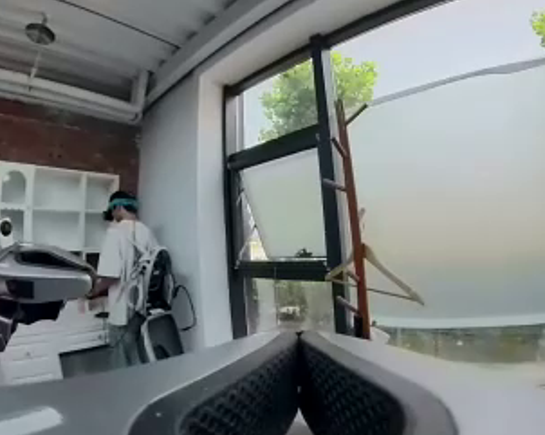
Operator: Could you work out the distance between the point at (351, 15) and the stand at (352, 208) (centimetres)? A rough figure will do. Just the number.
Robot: 135
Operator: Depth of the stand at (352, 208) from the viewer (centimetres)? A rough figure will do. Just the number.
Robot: 82
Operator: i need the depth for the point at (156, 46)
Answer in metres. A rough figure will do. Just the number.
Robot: 1.96
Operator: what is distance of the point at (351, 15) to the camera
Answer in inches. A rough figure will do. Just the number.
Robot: 54
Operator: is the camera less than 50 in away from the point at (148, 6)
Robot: no
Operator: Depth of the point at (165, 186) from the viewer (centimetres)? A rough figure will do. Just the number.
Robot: 227
